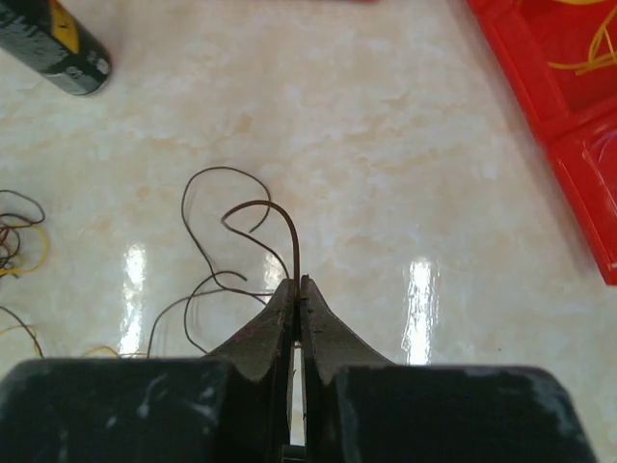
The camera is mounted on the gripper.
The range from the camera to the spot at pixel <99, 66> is 335 mm.
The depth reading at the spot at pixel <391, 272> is 324 mm.
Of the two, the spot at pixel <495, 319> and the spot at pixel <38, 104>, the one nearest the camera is the spot at pixel <495, 319>.
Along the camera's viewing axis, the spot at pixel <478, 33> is 337 mm out.
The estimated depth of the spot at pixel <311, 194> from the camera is 335 mm.
